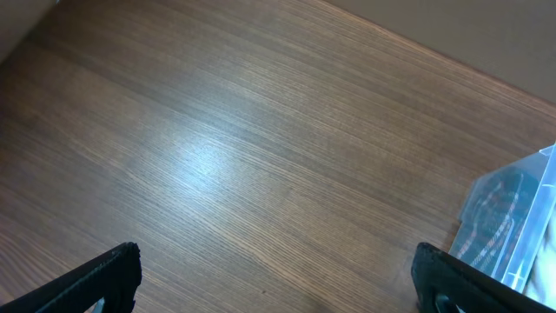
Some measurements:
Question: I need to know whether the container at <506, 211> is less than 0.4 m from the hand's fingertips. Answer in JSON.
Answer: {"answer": true}

